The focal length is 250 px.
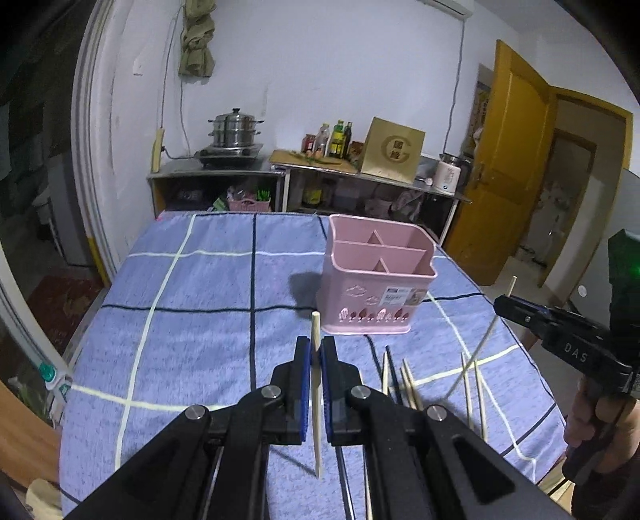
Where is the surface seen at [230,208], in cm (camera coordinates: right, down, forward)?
(-45.1, -37.2, 118.9)

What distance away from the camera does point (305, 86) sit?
3.884ft

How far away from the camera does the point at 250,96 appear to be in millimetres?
1184

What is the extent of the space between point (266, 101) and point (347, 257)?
145.8 cm

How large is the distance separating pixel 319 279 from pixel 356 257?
125 millimetres

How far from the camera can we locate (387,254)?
0.327m

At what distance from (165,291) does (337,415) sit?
38.0cm

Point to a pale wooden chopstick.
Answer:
[315,383]

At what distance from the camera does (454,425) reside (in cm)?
5.7

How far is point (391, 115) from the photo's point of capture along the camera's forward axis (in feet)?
4.341

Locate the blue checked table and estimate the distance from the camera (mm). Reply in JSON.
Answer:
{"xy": [201, 281], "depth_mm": 384}

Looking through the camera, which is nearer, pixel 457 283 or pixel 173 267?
pixel 173 267

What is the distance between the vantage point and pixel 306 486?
176 mm

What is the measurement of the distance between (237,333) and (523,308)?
330 mm

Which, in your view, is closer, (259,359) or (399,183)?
(259,359)

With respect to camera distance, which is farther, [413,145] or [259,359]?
[413,145]

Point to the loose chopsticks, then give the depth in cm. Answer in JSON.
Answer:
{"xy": [406, 381], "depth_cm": 28.9}

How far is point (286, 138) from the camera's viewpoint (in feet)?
4.556

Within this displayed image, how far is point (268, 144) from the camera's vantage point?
1.400 m

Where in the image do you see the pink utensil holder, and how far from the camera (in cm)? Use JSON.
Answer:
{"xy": [376, 277], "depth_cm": 29.1}

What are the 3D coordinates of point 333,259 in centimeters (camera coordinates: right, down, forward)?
(2.0, -2.5, 29.7)
